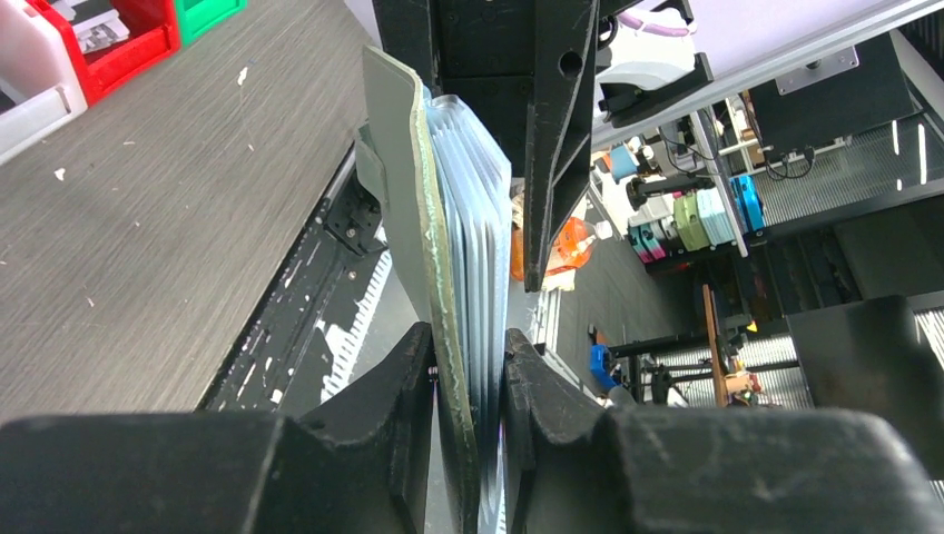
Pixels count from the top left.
How far to go forward till I'm level with the white bin at [37, 75] (centimetres)? Approximately 25.4cm.
Looking at the image, is the white bin at [37, 75] situated on the gripper's left or right? Left!
